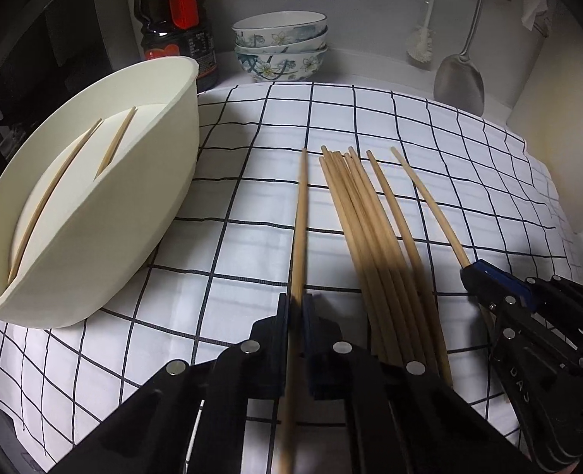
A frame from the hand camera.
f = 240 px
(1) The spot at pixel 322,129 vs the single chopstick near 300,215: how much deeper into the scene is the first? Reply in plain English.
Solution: About 2.2 inches further away.
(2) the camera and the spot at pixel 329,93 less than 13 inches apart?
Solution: yes
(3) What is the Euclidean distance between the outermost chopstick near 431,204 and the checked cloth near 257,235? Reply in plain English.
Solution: It comes to 5.5 inches.
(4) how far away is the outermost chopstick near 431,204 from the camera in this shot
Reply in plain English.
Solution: Approximately 6.6 inches.
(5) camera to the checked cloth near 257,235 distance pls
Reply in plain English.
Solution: Close to 5.9 inches.
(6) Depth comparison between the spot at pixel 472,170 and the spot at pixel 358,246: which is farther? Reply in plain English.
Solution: It's the spot at pixel 472,170.
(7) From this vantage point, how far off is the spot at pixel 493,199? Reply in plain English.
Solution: Depth: 6.9 inches.
